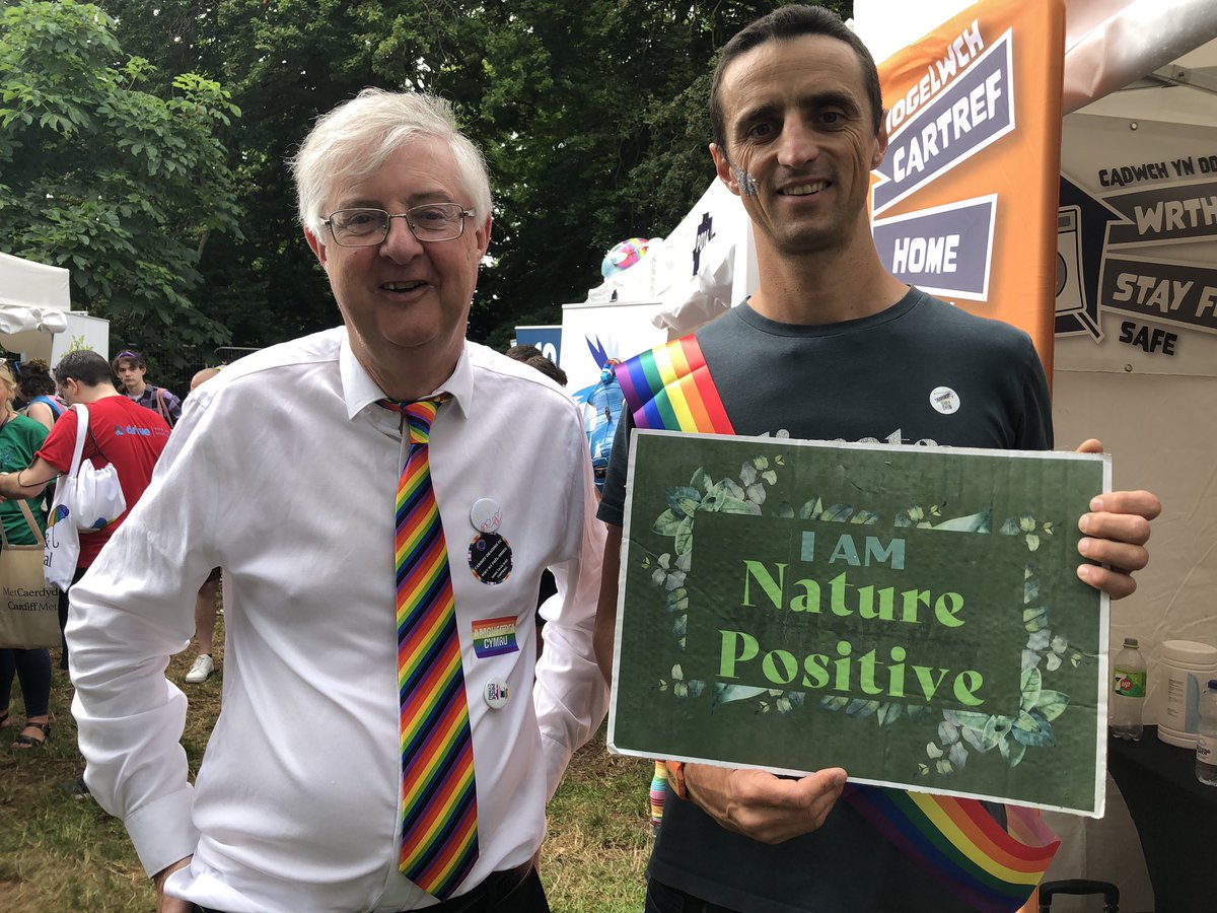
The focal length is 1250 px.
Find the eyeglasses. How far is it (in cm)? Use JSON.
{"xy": [381, 219], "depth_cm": 132.5}
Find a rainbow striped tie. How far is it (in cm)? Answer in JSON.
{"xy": [431, 684], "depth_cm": 130.4}
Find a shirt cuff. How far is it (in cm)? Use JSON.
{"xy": [163, 830], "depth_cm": 136.1}
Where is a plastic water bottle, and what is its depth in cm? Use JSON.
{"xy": [1127, 692], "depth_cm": 231.0}
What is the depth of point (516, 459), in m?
1.416
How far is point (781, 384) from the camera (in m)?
1.272
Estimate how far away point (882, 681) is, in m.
1.150
